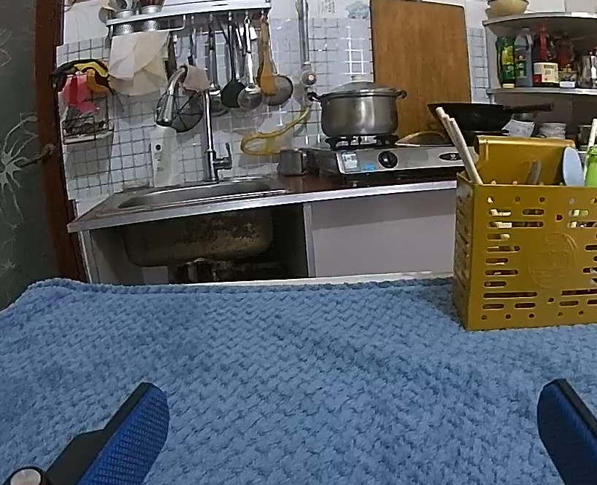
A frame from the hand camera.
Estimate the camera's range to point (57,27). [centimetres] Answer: It's about 139.0 cm away.
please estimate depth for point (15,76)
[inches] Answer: About 55.6 in.
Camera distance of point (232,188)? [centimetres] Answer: Depth: 137.6 cm.
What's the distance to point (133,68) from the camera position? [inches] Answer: Its depth is about 52.7 in.
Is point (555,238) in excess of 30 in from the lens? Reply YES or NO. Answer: NO.
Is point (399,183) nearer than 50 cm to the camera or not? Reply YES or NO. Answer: NO.
